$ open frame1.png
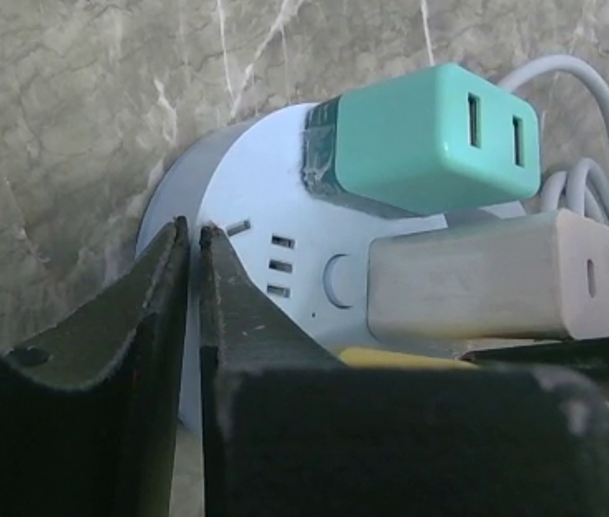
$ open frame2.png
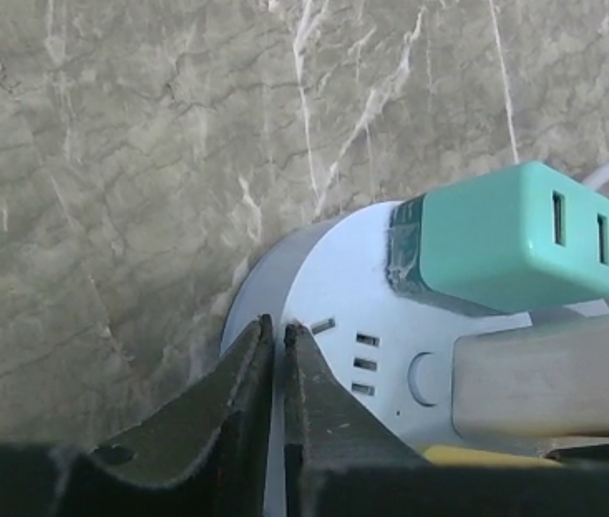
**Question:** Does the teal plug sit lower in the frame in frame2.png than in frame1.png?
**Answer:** yes

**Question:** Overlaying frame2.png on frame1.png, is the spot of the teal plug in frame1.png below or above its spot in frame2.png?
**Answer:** above

